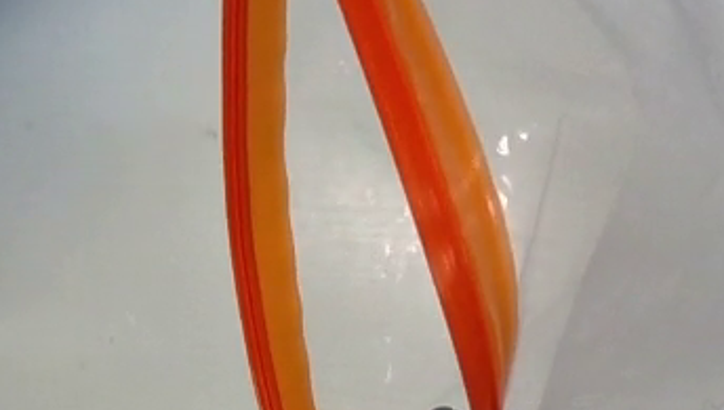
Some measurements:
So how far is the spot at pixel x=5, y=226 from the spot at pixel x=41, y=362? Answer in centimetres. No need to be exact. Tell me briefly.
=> ~7 centimeters
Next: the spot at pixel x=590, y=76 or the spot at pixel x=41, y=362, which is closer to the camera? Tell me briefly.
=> The spot at pixel x=590, y=76, it seems.
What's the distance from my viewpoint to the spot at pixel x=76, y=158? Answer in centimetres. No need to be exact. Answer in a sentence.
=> The depth is 44 centimeters.
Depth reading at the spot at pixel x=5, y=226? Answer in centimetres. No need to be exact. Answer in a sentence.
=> The camera is 44 centimeters from the spot at pixel x=5, y=226.
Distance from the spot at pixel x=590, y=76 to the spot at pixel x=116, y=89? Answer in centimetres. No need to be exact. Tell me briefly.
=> Around 21 centimeters.
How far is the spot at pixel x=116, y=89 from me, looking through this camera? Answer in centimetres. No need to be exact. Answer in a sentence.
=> That's 44 centimeters.
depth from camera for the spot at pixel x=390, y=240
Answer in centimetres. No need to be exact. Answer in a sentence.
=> I'd say 39 centimeters.
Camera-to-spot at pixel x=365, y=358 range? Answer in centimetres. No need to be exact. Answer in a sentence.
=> It's 38 centimeters away.
